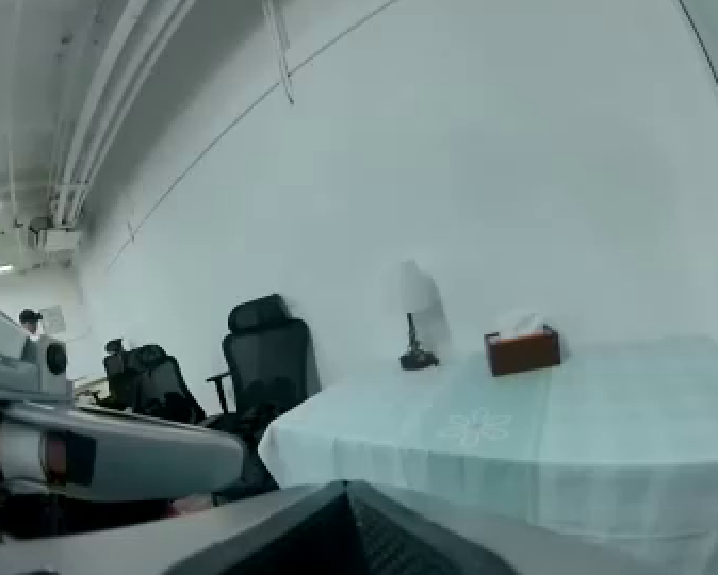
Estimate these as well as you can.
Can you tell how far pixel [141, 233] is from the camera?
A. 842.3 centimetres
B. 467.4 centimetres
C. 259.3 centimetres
C

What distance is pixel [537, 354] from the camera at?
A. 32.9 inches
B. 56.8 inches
A

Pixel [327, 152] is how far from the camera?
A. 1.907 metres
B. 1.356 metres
B

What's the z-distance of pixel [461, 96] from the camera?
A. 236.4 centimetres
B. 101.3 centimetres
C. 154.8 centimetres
B

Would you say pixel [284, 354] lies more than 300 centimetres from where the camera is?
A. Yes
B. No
B

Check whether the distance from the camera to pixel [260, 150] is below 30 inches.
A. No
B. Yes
A

